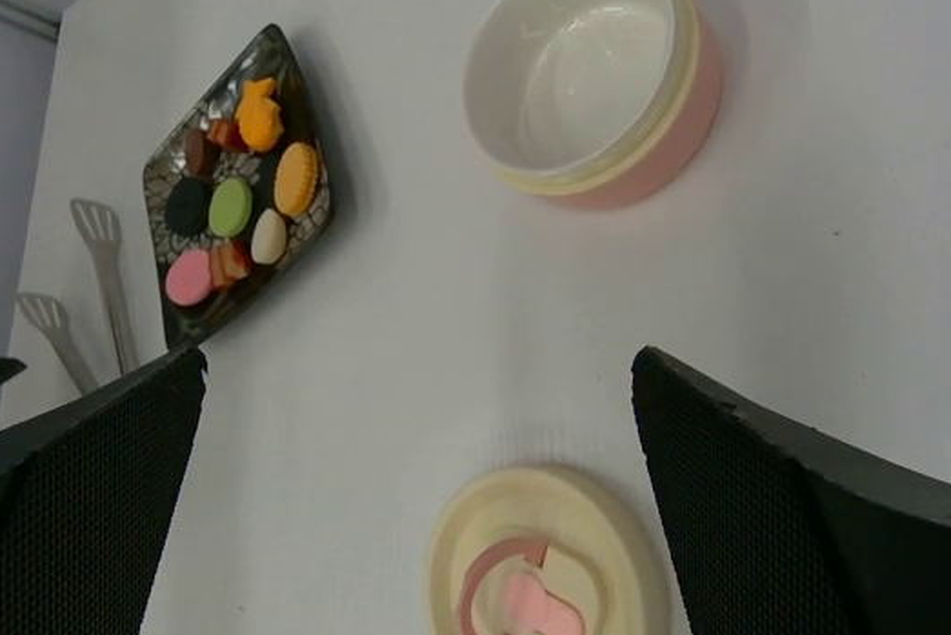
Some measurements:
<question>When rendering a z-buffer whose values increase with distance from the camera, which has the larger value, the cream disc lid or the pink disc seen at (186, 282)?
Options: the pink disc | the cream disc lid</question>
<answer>the pink disc</answer>
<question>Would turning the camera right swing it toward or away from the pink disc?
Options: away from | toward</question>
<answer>away from</answer>
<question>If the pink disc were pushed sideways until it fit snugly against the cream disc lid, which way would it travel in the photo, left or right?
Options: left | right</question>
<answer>right</answer>
